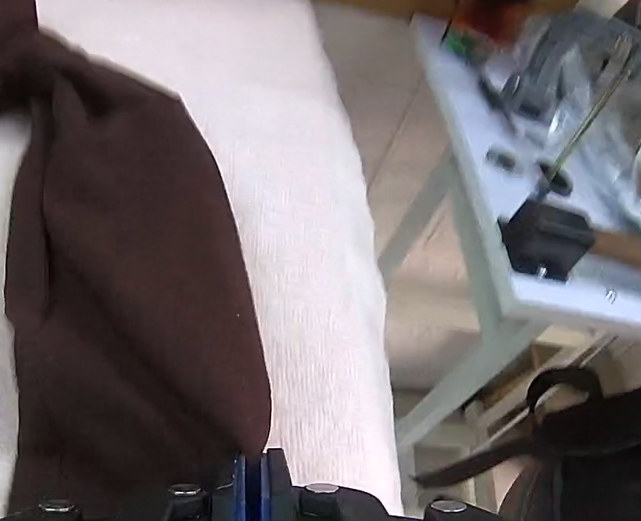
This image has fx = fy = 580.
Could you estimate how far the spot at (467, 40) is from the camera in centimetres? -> Approx. 44.0 cm
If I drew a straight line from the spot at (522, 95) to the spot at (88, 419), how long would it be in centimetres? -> Approx. 38.2 cm
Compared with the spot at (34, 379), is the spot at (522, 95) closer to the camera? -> Nope
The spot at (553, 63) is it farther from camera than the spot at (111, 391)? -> Yep
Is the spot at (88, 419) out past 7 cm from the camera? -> Yep
